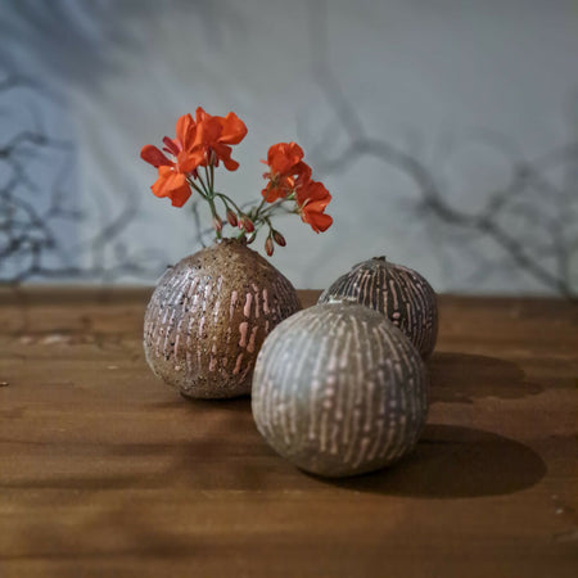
The dark brown vase near 215,319 and the brown speckled vase near 339,391 are 10.0 centimetres apart.
The direct distance between the orange flower near 175,167 and the flower cluster near 212,150 works out to 2.0 centimetres.
Along the camera's viewing axis, the orange flower near 175,167 is 48.9 centimetres out.
Relative to the camera, the brown speckled vase near 339,391 sits at a depth of 41.0 centimetres.
In this image, the depth of the flower cluster near 212,150 is roughly 49.2 centimetres.
The image puts the dark brown vase near 215,319 at a depth of 48.8 centimetres.
The spot at pixel 484,429 is at a depth of 48.1 centimetres.
From the viewpoint of this photo, the spot at pixel 301,320 is 43.2 centimetres away.
